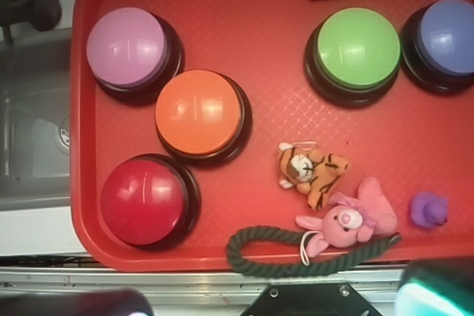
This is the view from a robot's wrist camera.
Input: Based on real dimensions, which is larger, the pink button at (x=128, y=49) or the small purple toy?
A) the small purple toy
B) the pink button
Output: B
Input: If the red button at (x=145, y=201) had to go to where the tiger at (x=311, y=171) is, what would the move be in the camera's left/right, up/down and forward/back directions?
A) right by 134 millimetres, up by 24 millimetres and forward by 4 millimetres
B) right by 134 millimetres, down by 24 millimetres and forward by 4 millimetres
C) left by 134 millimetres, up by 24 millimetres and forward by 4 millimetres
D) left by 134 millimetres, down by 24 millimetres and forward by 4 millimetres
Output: A
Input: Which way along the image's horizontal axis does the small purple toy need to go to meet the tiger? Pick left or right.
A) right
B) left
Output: B
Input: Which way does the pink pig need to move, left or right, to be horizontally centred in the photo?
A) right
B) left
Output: B
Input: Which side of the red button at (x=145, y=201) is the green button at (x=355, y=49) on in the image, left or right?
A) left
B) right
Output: B
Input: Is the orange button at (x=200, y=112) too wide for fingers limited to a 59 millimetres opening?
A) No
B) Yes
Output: B
